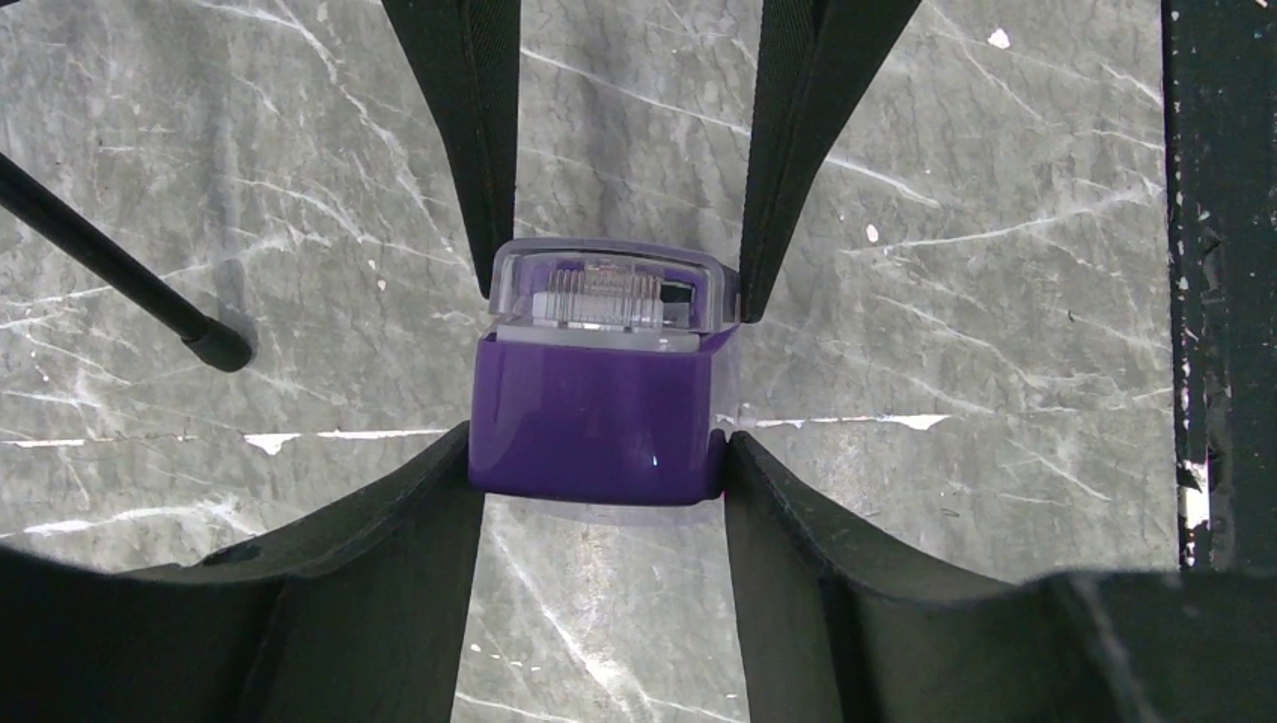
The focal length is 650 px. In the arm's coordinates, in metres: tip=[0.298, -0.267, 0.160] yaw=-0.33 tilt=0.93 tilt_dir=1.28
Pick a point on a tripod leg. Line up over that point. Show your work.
Tripod leg: at (33, 210)
Going straight down, the gripper lands at: (610, 441)
Offset right in the image ≈ -0.200 m
Offset up in the image ≈ 0.069 m
Image right, in the arm's axes = (cos(yaw), sin(yaw)) = (cos(-0.33), sin(-0.33)) = (0.946, -0.324)
Image up, in the arm's axes = (-sin(yaw), cos(yaw)) = (0.324, 0.946)
Move = offset right × image right + offset up × image up = -0.200 × (0.946, -0.324) + 0.069 × (0.324, 0.946) = (-0.167, 0.130) m
New position = tip + move = (0.298, -0.267) + (-0.167, 0.130) = (0.131, -0.137) m
Distance to move = √((-0.167)² + 0.130²) = 0.212 m
Lined up already (within 0.02 m)? 0.212 ≥ 0.02, so no
